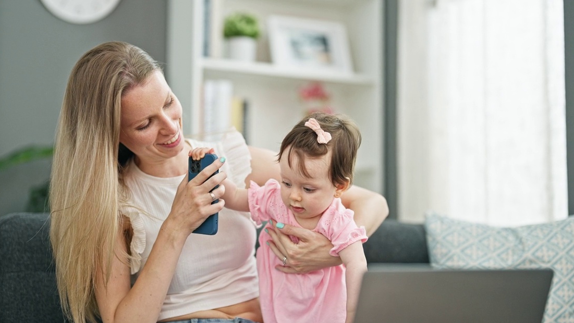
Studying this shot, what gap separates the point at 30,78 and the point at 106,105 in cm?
176

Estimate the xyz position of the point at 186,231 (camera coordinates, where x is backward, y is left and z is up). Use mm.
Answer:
(-1356, 225, -158)

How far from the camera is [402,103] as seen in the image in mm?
3094

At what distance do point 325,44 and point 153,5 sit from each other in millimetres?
939

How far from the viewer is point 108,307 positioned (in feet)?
4.53

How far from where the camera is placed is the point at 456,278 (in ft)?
3.10

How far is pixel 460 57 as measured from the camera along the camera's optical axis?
2.76 m

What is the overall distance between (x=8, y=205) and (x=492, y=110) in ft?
7.29

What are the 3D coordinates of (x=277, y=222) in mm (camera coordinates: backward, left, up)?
(-1431, 24, -145)

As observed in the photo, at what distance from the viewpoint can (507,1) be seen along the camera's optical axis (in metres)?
2.51

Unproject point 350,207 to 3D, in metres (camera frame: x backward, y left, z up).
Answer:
(-1.62, -0.17, -0.12)

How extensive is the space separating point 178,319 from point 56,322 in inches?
14.5

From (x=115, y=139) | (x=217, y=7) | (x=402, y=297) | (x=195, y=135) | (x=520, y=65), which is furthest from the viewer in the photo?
(x=217, y=7)

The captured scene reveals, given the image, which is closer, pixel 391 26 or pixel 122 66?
pixel 122 66

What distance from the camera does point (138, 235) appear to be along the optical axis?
144 centimetres

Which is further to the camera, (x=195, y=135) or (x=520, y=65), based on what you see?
(x=520, y=65)

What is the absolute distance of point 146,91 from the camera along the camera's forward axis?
138cm

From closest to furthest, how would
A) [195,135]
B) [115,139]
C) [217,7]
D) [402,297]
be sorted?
[402,297] < [115,139] < [195,135] < [217,7]

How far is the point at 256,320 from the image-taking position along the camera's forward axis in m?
1.54

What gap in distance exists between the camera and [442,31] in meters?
2.85

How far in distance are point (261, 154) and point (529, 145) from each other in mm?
1248

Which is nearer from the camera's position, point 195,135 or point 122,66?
point 122,66

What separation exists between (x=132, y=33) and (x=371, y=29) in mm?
1277
